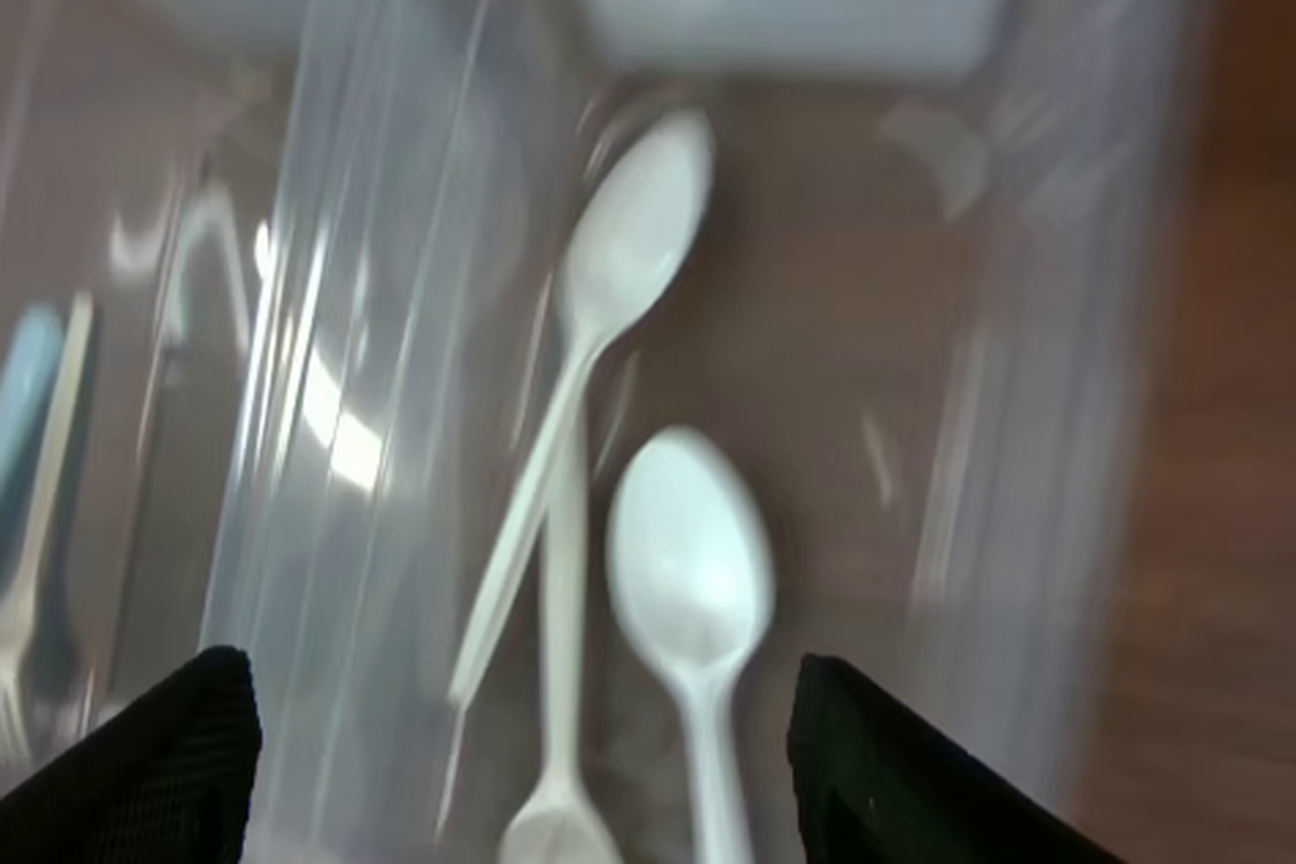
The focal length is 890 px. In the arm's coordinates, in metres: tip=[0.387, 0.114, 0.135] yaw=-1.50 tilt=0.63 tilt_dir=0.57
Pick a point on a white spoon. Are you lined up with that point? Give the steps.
White spoon: pixel (690, 575)
Going straight down, the gripper lands at: (704, 568)
Offset right in the picture ≈ -0.004 m
Offset up in the picture ≈ -0.003 m
Picture right, in the arm's axes = (cos(yaw), sin(yaw)) = (cos(-1.50), sin(-1.50)) = (0.071, -0.997)
Picture up, in the arm's axes = (-sin(yaw), cos(yaw)) = (0.997, 0.071)
Move = offset right * picture right + offset up * picture up = -0.004 * (0.071, -0.997) + (-0.003) * (0.997, 0.071) = (-0.003, 0.004) m
Goal = tip + move = (0.387, 0.114) + (-0.003, 0.004) = (0.384, 0.118) m
Length of the move = sqrt((-0.003)^2 + 0.004^2) = 0.005 m
Lined up (within 0.02 m)? 0.005 < 0.02, so yes
